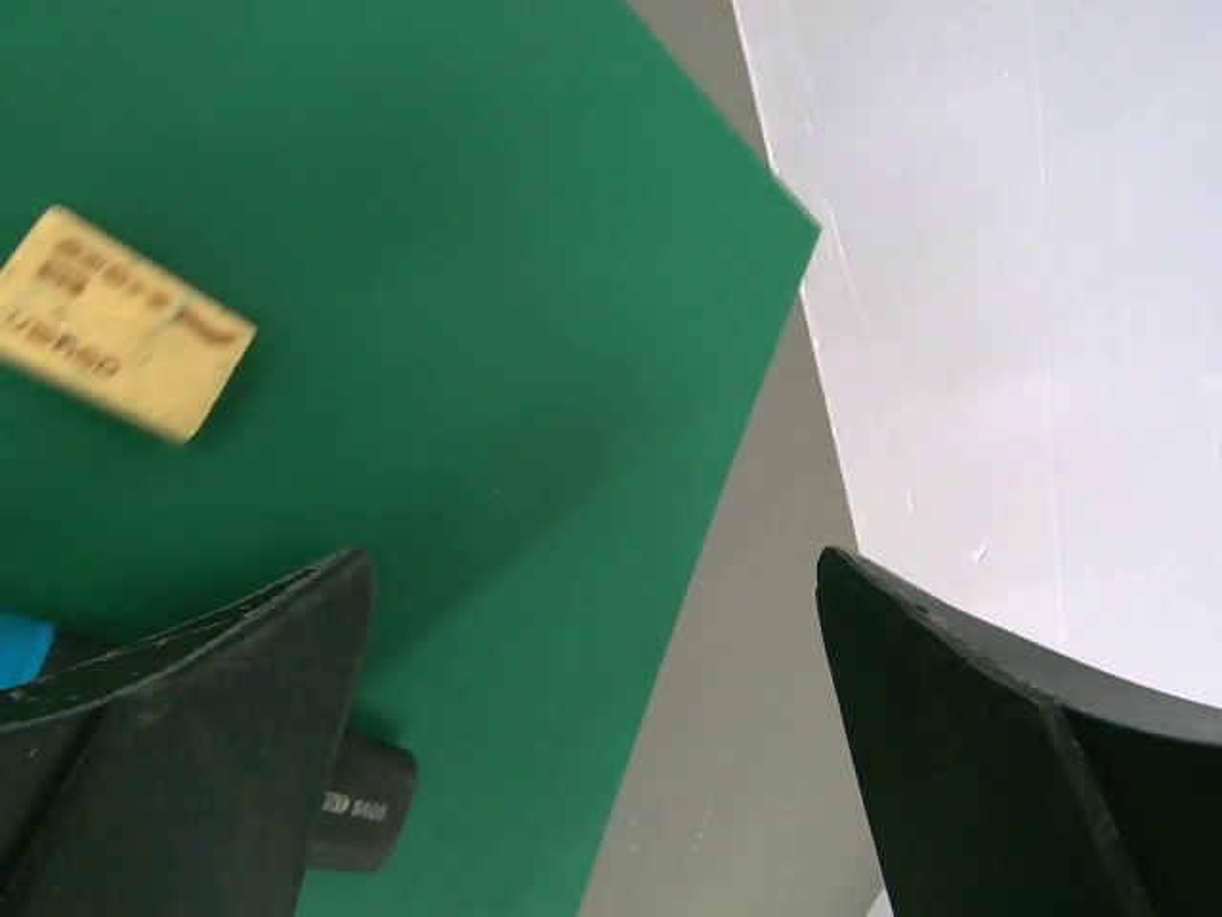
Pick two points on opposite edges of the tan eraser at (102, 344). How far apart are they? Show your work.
True size ~ 2.2 cm
Opposite edges: (73, 392), (152, 264)
Size in the image = sqrt((152 - 73)**2 + (392 - 264)**2) = 150 px
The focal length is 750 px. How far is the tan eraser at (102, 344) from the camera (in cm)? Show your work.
Depth = focal length * true size / size in the image = 750 * 2.2 / 150 = 11.0 cm
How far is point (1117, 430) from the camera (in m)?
0.276
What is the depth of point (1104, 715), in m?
0.072
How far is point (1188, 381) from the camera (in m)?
0.249
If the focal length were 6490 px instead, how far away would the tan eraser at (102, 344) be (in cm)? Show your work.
Depth = focal length * true size / size in the image = 6490 * 2.2 / 150 = 95.2 cm
